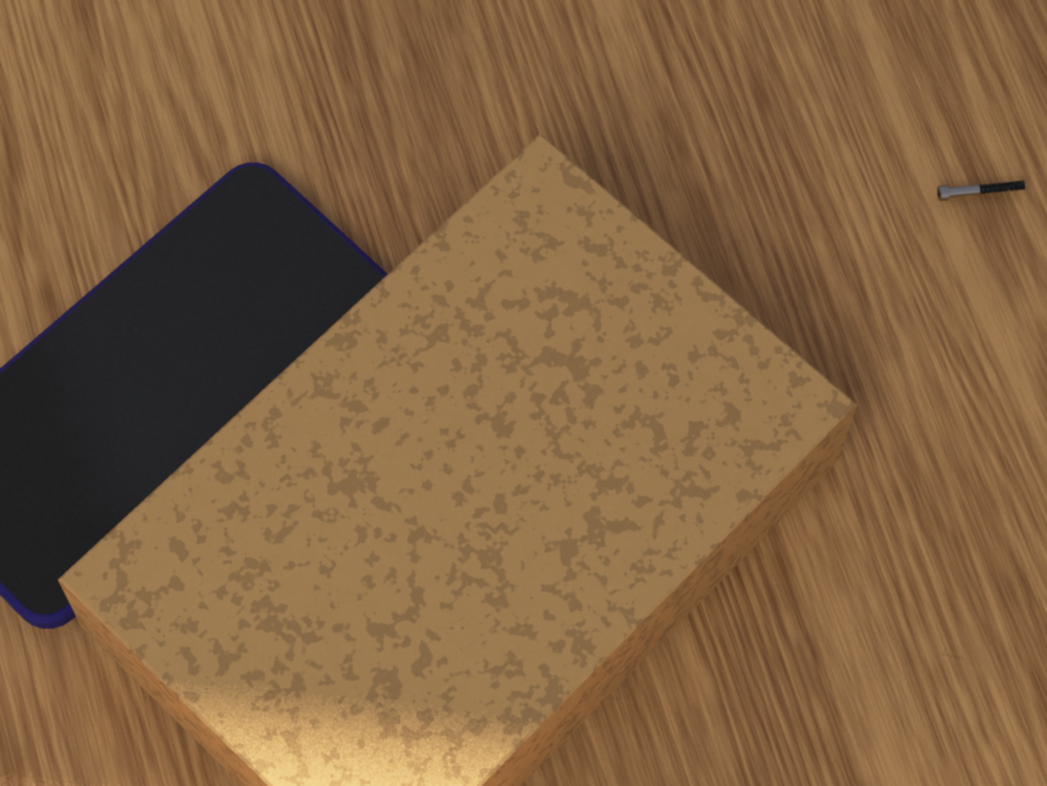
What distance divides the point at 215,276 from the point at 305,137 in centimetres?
5.5

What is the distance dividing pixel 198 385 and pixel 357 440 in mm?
67

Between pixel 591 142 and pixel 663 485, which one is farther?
pixel 591 142

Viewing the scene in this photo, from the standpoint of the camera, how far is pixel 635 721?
71.3cm

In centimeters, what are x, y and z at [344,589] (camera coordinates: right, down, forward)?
(-4.6, 5.1, 68.0)

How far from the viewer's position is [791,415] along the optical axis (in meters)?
0.699

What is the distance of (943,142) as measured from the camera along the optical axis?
0.781 m

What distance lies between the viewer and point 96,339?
0.746m

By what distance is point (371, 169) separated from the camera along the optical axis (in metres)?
0.776

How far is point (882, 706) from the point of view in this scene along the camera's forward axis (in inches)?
28.16

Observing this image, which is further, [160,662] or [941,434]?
[941,434]

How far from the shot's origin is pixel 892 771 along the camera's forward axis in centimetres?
70.9

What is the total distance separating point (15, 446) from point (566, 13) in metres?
0.212

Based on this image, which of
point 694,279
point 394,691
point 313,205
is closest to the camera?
point 394,691

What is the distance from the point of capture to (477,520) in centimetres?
68.7

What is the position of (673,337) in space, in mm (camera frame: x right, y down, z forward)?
(40, -15, 708)

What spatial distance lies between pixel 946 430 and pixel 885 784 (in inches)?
4.12
